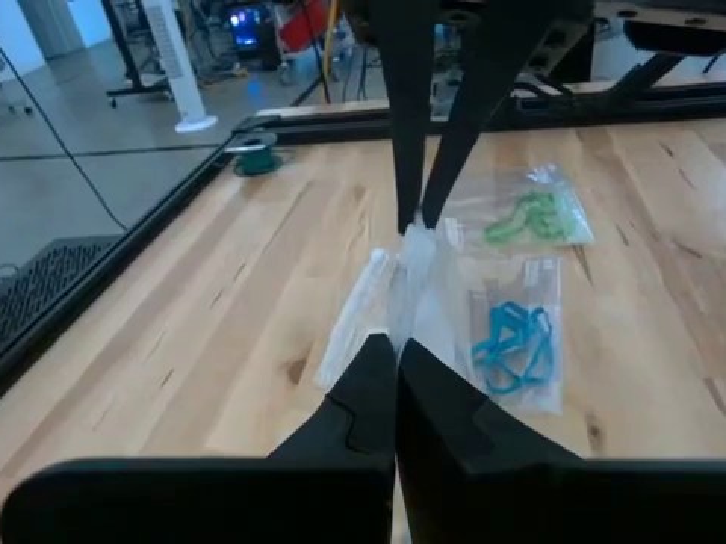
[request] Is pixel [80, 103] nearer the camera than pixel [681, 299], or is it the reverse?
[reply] pixel [681, 299]
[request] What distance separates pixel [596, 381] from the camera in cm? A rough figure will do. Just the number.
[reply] 30
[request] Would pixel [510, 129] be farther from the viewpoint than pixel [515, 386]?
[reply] Yes.
